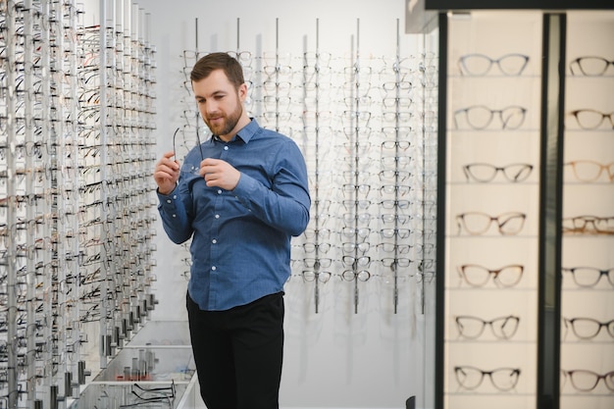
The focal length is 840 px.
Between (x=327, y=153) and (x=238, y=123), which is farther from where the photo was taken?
(x=327, y=153)

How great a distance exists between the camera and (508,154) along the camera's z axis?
2.88 meters

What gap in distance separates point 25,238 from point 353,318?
10.9ft

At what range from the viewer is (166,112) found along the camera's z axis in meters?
6.46

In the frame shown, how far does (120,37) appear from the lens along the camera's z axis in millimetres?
5352

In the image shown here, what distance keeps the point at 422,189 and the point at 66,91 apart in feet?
6.94

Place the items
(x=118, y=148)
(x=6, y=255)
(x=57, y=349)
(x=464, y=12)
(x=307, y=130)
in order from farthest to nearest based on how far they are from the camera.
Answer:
(x=307, y=130)
(x=118, y=148)
(x=57, y=349)
(x=6, y=255)
(x=464, y=12)

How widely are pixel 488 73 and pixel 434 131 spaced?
0.27 metres

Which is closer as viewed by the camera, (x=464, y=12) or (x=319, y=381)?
(x=464, y=12)

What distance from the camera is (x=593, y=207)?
9.46 feet

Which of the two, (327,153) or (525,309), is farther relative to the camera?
(327,153)

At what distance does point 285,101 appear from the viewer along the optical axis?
641 centimetres

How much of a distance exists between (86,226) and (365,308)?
2581 mm

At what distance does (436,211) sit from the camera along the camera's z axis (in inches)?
111

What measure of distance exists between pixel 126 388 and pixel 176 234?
1870 millimetres

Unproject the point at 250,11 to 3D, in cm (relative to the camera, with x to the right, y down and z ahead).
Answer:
(-43, -148, 642)

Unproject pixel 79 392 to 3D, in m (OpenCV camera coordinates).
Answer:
(-1.23, 1.02, 4.56)

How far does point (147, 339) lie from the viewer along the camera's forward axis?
600 centimetres

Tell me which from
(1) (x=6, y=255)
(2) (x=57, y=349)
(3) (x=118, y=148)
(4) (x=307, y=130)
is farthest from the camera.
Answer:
(4) (x=307, y=130)

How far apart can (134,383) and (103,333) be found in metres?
0.43

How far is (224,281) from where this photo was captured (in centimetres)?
301

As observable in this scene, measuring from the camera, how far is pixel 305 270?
21.2 feet

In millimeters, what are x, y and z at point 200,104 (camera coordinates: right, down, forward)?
(-386, -363, 3041)
